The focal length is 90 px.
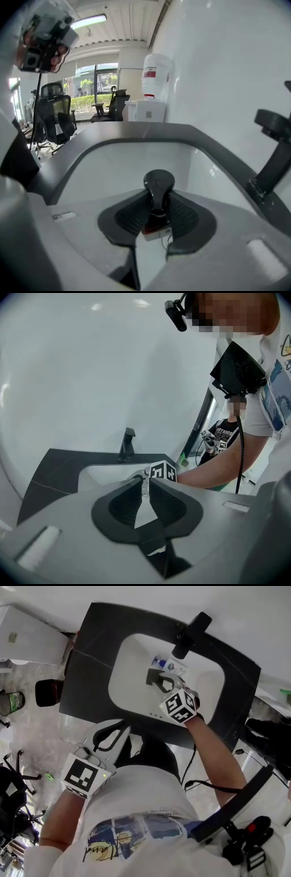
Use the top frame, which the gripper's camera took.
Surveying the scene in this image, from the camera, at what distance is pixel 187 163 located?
23.3cm

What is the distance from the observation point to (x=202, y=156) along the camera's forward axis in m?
0.205

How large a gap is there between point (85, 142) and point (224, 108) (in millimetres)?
446

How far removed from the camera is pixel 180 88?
19.51 inches

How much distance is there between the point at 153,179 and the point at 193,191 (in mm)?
169

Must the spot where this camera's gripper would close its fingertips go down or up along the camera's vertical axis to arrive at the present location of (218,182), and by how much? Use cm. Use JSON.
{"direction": "down", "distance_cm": 2.7}

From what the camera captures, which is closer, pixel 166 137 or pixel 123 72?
pixel 166 137

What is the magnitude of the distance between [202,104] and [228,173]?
0.322 m

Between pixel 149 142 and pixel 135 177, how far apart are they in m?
0.106

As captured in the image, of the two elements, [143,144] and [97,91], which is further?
[97,91]

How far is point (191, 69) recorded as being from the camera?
348mm

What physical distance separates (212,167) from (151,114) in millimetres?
750

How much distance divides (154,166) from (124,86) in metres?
2.986

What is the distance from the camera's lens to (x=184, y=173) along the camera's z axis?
230mm

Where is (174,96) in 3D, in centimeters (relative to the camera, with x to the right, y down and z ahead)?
(22.1, -39.9, 60.8)

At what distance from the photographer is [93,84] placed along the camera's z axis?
2782mm

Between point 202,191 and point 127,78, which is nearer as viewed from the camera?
point 202,191

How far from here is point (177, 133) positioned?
0.290 m

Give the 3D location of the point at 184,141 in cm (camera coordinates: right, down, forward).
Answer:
(11.9, -1.2, 24.6)

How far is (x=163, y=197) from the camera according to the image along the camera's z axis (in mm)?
92

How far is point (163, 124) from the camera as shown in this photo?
1.228 feet

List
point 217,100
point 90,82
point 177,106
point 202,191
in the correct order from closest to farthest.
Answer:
1. point 202,191
2. point 217,100
3. point 177,106
4. point 90,82

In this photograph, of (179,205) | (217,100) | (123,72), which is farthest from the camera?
(123,72)

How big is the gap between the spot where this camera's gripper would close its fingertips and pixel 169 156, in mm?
147

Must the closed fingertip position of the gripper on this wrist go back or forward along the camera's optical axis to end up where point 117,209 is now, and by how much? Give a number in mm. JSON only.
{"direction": "back", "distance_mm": 48}

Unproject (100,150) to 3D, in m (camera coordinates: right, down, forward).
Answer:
(-0.116, 0.012, 0.214)

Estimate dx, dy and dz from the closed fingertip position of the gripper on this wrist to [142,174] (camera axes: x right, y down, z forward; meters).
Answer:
(-0.019, 0.024, 0.124)
